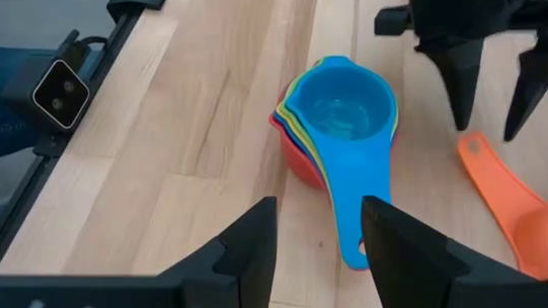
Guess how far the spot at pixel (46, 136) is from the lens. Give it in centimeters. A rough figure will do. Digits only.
28
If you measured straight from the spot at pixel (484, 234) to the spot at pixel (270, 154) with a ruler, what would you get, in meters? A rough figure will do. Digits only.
0.17
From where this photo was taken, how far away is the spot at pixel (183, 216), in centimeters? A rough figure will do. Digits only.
25
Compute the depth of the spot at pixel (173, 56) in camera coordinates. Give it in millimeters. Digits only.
323
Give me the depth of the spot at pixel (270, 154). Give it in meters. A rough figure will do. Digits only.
0.27
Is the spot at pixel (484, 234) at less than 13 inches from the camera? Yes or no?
Yes.
